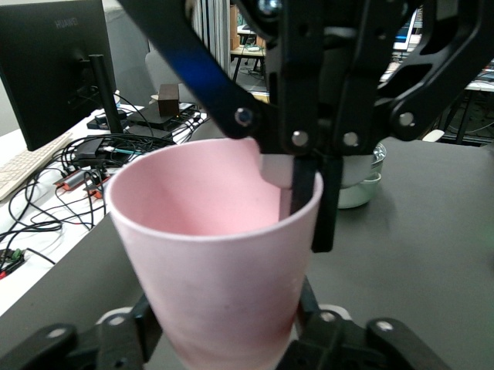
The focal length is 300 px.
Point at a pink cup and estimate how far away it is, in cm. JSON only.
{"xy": [220, 266], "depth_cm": 8.5}
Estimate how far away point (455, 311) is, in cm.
56.4
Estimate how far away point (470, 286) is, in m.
0.61
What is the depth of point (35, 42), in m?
0.72
